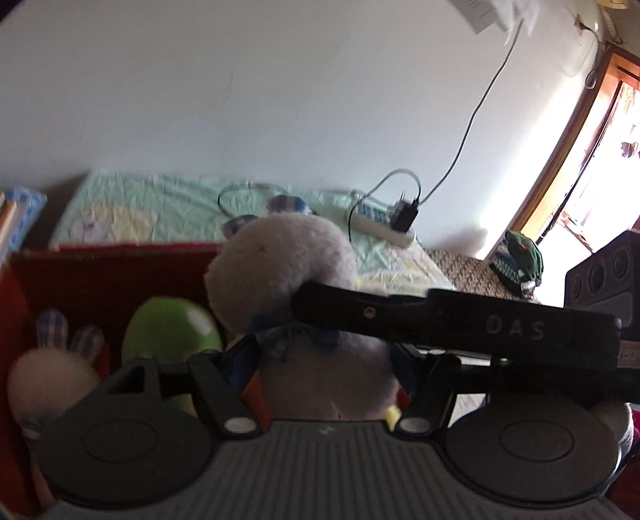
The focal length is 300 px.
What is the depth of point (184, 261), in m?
0.220
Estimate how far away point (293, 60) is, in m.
0.491
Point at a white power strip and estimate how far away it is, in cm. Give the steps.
Location: (370, 226)
Opposite edges: (351, 219), (413, 241)
Span in pixels = √((413 - 351)² + (241 - 219)²) = 66 px
Actual span ≈ 15.3 cm
Depth = focal length · actual span / span in pixels = 300 · 15.3 / 66 = 69.5 cm
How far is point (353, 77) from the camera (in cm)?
56.4
